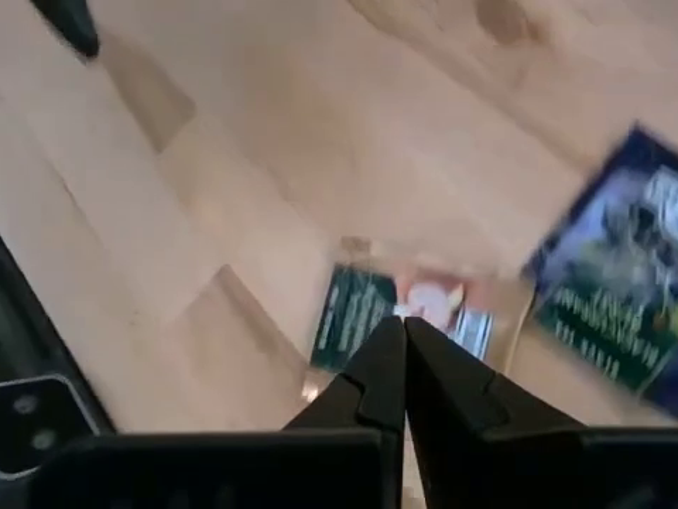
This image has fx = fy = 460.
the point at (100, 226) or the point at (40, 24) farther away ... the point at (40, 24)
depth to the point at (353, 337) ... 181 mm
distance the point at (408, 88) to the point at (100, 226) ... 169 mm
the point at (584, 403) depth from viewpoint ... 149 mm
